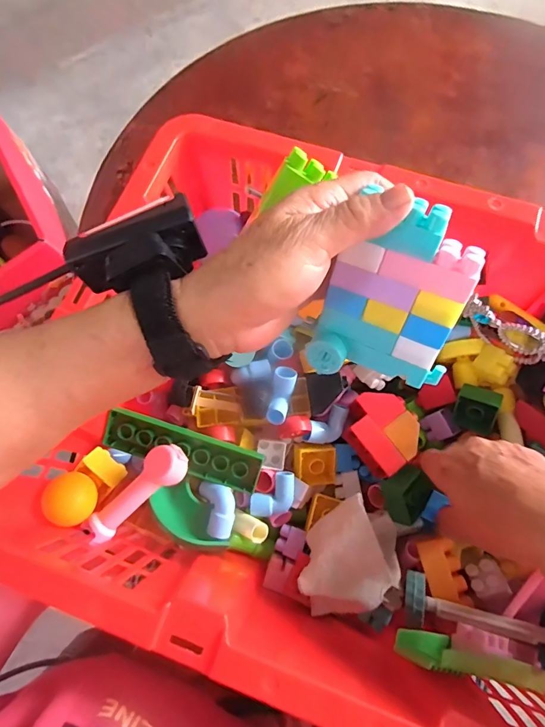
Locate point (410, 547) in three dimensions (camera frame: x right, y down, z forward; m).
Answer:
(0.110, 0.147, 0.329)

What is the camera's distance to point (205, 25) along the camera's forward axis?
1.309 m

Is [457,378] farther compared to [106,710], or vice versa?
[457,378]

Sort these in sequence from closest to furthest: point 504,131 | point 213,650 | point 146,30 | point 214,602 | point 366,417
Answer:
1. point 213,650
2. point 214,602
3. point 366,417
4. point 504,131
5. point 146,30

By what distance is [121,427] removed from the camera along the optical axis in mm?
330

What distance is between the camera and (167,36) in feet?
4.323

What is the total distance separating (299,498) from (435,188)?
0.266 metres

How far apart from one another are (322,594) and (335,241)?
238mm

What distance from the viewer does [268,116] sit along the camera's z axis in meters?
0.539

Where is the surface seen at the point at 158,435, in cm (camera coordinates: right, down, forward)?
(-9.1, 5.8, 33.0)

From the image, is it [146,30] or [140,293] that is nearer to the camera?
[140,293]

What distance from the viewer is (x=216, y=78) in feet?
1.803

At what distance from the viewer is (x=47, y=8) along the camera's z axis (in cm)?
134.8

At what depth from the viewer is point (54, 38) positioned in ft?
4.442

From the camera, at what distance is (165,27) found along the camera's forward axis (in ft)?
4.317

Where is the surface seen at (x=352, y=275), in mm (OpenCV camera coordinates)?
(44, -48, 228)

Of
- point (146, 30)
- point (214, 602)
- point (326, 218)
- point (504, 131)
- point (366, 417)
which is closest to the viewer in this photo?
point (326, 218)

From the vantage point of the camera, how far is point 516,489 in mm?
243

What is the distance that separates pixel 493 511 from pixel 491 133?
49.5 centimetres

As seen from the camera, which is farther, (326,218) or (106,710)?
(106,710)

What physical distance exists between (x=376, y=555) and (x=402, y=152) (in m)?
0.476

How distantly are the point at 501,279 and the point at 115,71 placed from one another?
1.418 m

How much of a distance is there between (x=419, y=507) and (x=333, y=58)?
1.899 ft
